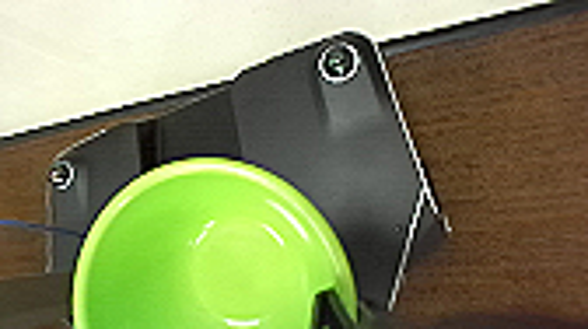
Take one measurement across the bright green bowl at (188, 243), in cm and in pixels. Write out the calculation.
True size ≈ 13.1 cm
Edge pixels: (85, 243), (337, 243)
Apparent size = 337 − 85 = 252 px
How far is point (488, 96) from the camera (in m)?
0.602
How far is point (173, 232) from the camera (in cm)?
18.5
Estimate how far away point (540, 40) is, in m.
0.569
